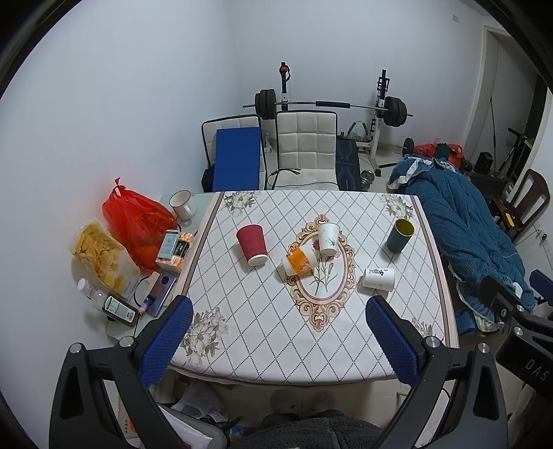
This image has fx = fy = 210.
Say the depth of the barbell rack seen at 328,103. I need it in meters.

Roughly 1.693m from the viewpoint.

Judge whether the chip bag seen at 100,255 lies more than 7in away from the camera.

yes

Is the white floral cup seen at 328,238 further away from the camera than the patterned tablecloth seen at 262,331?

yes

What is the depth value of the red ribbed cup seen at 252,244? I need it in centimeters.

About 62.0cm from the camera.

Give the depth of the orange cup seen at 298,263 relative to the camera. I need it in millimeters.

574mm, roughly.

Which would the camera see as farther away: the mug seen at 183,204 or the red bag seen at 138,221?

Looks like the mug.

